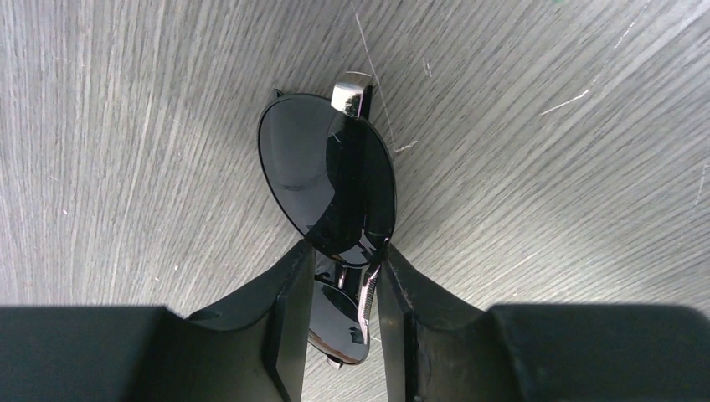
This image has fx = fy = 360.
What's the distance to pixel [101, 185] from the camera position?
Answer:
Pixel [101, 185] sits about 16.8 centimetres away.
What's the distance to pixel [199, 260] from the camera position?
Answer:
Pixel [199, 260] sits about 18.3 centimetres away.
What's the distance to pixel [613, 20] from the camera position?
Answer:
Pixel [613, 20] sits about 8.8 centimetres away.
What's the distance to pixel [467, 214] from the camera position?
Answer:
Pixel [467, 214] sits about 13.1 centimetres away.
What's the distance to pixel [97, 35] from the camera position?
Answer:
Pixel [97, 35] sits about 12.3 centimetres away.
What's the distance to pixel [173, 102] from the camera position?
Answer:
Pixel [173, 102] sits about 13.2 centimetres away.
